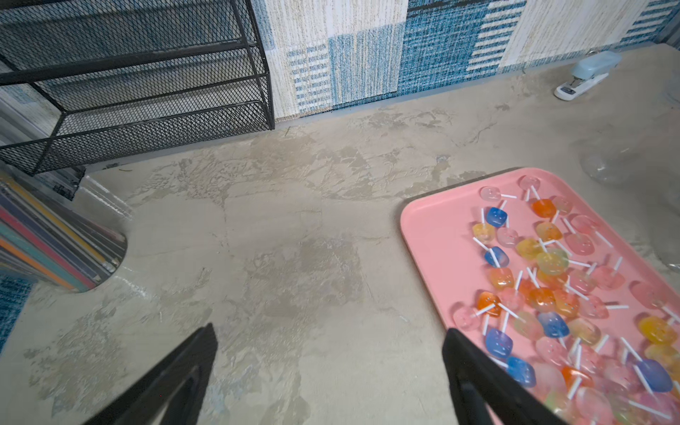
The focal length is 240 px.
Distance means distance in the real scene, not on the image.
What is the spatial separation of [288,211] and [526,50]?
0.544 m

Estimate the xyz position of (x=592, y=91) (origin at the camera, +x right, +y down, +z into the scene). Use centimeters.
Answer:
(45.0, -18.2, 40.5)

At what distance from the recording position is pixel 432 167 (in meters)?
0.354

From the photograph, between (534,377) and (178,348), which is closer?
(178,348)

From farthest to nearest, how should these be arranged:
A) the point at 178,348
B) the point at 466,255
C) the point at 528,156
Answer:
the point at 528,156 > the point at 466,255 > the point at 178,348

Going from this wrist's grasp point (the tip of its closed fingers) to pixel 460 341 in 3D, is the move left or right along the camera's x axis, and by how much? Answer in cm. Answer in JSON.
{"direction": "right", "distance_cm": 4.6}

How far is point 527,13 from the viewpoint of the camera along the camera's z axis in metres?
0.411

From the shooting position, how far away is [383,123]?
1.359 feet

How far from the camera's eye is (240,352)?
0.249 meters

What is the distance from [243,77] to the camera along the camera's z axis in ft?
1.212

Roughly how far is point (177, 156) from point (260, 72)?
0.204 m

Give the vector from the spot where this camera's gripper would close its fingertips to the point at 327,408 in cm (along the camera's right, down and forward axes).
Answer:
(-0.2, 12.3, 12.3)

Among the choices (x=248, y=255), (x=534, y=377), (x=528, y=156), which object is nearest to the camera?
(x=534, y=377)

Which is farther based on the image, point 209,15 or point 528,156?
point 528,156

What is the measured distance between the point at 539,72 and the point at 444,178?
0.322 metres

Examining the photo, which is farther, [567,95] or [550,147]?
[567,95]

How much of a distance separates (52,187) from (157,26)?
0.307 meters

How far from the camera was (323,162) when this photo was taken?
37.9 centimetres

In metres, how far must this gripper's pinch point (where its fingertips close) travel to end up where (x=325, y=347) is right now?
0.172

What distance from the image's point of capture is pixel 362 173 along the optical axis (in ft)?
1.178

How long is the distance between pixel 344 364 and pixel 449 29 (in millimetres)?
501

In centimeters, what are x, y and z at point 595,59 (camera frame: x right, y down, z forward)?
(42.1, -21.6, 37.5)

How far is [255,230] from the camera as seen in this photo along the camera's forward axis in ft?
1.066

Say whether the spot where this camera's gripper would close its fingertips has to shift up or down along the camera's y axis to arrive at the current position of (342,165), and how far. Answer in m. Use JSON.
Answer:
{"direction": "up", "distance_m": 0.110}

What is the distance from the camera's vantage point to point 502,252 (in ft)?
0.893

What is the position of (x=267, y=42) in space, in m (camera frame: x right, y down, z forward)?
(-0.094, -0.237, 0.368)

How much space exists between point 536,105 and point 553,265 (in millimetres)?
285
